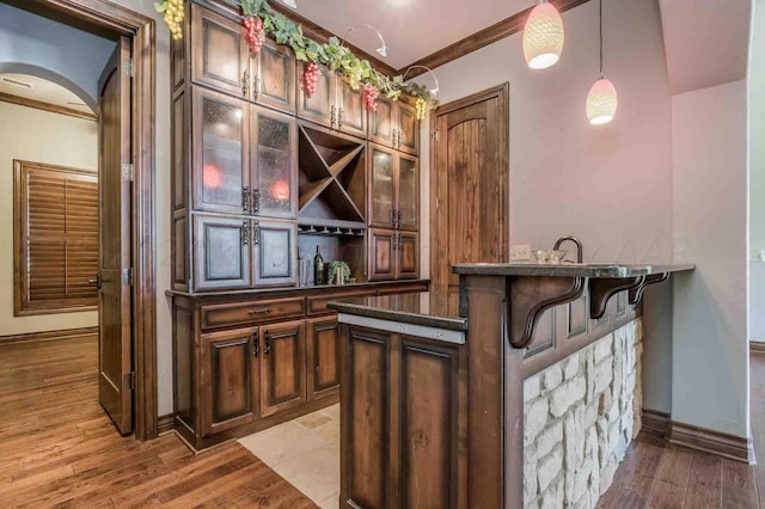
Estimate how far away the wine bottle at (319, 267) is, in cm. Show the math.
Endpoints: (318, 245), (319, 285)
True size ≈ 36.1 cm
Size in the image = sqrt((319 - 318)^2 + (285 - 245)^2) = 40 px
Focal length ≈ 360 px
Depth = focal length * true size / size in the image = 360 * 36.1 / 40 = 324.9 cm
